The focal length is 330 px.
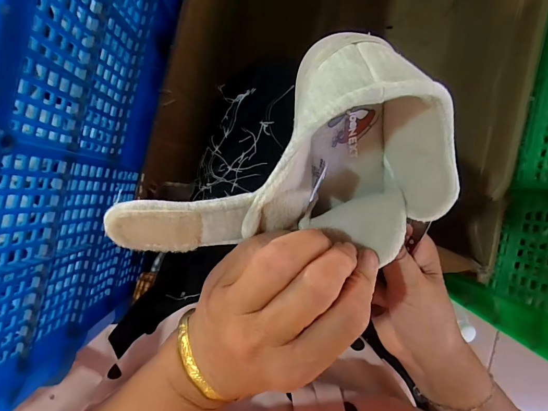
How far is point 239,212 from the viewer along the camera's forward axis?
16.1cm

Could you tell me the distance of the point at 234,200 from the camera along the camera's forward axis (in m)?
0.157

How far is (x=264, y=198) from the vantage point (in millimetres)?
157

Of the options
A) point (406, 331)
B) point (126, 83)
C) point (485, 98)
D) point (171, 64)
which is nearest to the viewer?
point (406, 331)

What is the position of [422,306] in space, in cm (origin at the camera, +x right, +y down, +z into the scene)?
(10.1, 6.8, 22.0)

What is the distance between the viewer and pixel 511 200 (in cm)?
46.4

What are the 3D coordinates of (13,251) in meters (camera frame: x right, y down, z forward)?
(-0.198, 0.035, 0.272)

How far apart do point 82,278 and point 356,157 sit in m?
0.339

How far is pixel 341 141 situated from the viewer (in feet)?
0.618

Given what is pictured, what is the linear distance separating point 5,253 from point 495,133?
60.3cm

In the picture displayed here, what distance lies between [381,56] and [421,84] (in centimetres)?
2.2

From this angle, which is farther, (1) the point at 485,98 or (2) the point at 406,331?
(1) the point at 485,98

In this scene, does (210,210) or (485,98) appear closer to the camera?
(210,210)

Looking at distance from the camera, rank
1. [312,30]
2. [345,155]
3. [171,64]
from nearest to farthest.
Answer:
[345,155] → [171,64] → [312,30]

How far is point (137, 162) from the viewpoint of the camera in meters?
0.433

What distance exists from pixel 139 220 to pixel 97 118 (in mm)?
247

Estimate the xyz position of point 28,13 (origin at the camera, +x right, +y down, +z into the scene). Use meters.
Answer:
(-0.156, -0.122, 0.225)

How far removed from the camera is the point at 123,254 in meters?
0.486

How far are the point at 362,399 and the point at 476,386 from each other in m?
0.084

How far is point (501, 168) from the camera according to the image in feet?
1.529

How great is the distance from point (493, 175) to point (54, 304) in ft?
1.892

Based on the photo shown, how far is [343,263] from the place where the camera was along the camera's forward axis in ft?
0.510

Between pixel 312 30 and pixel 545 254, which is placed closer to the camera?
pixel 545 254
